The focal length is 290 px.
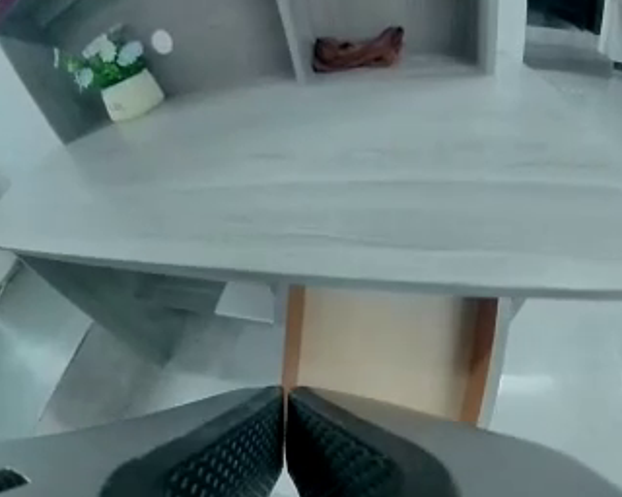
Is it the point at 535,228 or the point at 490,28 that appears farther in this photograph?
the point at 490,28

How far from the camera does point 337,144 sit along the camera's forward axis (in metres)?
0.257

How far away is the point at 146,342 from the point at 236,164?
82.6 centimetres

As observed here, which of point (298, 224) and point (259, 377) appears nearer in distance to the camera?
point (298, 224)

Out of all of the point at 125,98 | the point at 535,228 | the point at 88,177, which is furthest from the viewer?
the point at 125,98

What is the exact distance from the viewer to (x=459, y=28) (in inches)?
13.90

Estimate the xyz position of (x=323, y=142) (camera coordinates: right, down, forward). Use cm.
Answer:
(1.2, -9.9, 26.4)

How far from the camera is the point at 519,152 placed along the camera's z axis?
0.205 metres

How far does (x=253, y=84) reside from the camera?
446 millimetres

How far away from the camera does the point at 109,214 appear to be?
26.5 centimetres

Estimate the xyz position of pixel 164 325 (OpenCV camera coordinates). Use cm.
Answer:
(-49.3, 26.3, 91.0)

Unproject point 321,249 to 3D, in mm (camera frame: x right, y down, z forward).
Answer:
(7, 1, 180)

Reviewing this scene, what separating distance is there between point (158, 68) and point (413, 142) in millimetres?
551

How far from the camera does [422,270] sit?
0.157 m

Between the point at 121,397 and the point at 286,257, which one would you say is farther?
the point at 121,397

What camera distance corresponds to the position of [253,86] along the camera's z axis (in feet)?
1.436

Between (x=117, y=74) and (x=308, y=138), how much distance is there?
0.442 metres

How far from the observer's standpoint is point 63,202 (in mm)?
319

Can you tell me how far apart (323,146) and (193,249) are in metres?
0.147

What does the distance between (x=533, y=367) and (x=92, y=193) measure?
1047 mm

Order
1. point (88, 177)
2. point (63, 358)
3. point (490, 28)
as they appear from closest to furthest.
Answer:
point (490, 28)
point (88, 177)
point (63, 358)

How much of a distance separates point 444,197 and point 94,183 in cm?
40.7

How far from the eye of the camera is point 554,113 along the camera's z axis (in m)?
0.235
